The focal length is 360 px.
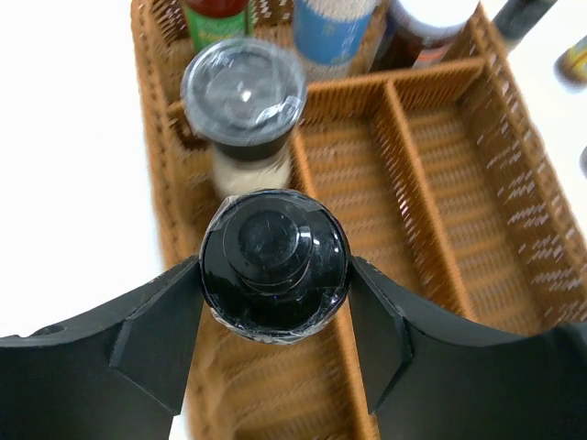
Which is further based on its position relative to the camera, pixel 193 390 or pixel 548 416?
pixel 193 390

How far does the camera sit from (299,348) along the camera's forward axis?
0.275m

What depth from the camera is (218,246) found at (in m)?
0.130

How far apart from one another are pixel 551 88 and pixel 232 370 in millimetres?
413

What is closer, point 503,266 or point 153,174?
point 153,174

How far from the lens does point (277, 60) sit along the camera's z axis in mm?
187

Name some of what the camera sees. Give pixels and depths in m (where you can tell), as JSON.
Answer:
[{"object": "wicker tray", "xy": [459, 183], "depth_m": 0.321}, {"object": "dark-lidded clear shaker", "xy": [243, 96]}, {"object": "black-capped shaker", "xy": [276, 264], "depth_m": 0.121}]

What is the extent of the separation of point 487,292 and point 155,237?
281mm

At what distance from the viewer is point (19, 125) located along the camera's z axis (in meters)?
0.313

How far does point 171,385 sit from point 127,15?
373 millimetres

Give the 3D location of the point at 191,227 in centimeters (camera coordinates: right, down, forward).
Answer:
(-7.1, 0.2, 26.7)

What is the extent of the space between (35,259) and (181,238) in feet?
0.464

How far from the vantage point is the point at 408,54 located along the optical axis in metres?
0.281

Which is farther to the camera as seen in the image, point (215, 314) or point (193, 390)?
point (193, 390)

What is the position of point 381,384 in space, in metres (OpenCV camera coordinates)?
(0.026, 0.044, 0.099)

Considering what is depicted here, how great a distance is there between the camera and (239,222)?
128mm

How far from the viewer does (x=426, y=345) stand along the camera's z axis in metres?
0.066

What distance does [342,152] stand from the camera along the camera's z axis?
0.321m
